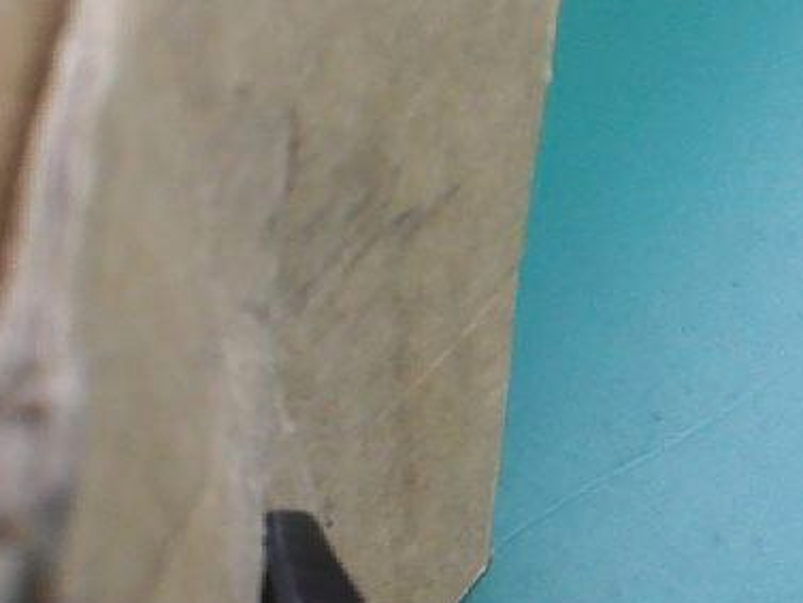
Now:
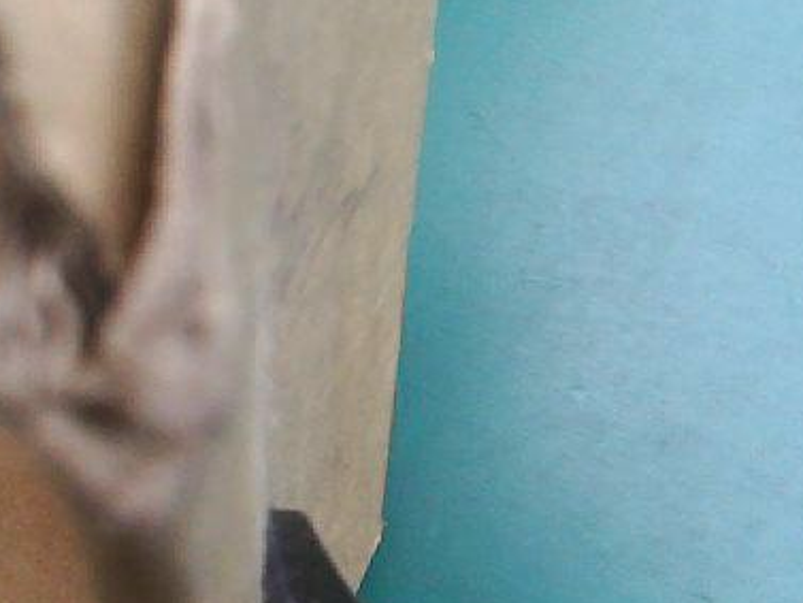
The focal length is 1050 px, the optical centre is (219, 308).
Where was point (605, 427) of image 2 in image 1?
out of view
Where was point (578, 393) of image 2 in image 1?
out of view
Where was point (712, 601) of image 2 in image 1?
out of view
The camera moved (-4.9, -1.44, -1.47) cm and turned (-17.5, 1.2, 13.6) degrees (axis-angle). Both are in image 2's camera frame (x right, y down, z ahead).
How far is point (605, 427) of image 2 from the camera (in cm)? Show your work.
In image 1: out of view, so can't triangulate
Estimated depth ≈ 23.0 cm
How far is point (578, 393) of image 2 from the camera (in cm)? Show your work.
In image 1: out of view, so can't triangulate
Estimated depth ≈ 23.3 cm
